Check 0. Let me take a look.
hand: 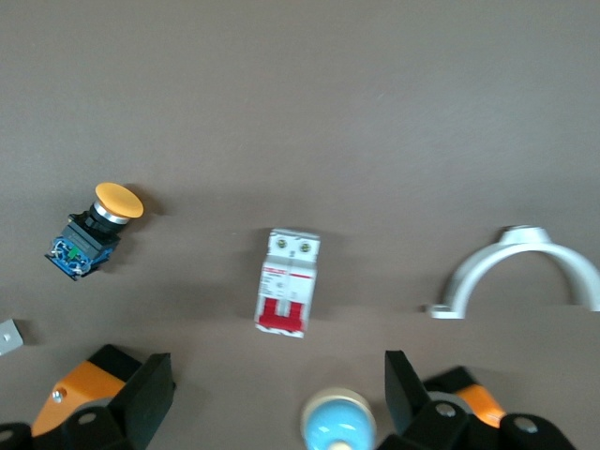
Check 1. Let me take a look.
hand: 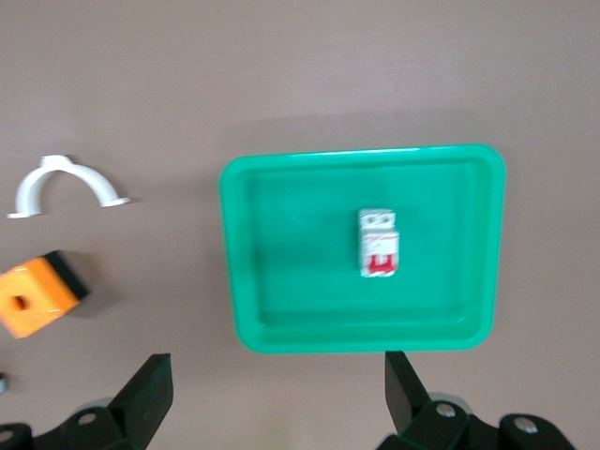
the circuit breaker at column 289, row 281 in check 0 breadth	0.038 metres
